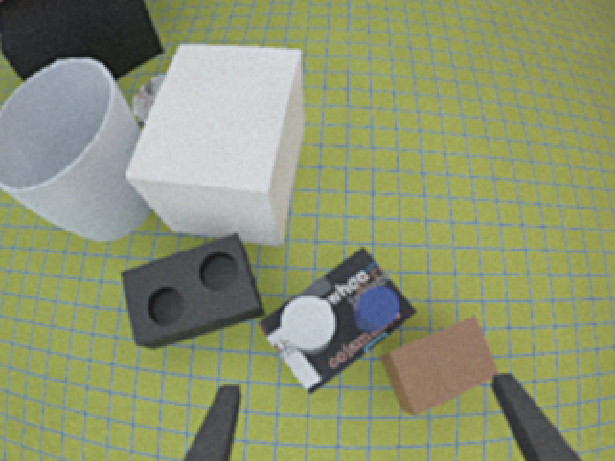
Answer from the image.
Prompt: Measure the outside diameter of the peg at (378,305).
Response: approximately 0.8 in

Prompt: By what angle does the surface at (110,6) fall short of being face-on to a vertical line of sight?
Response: approximately 90°

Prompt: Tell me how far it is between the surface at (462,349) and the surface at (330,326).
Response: approximately 2.9 in

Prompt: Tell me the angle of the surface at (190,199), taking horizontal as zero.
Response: approximately 90°

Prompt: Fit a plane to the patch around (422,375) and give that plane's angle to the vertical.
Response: approximately 90°

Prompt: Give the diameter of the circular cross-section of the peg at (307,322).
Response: approximately 1.0 in

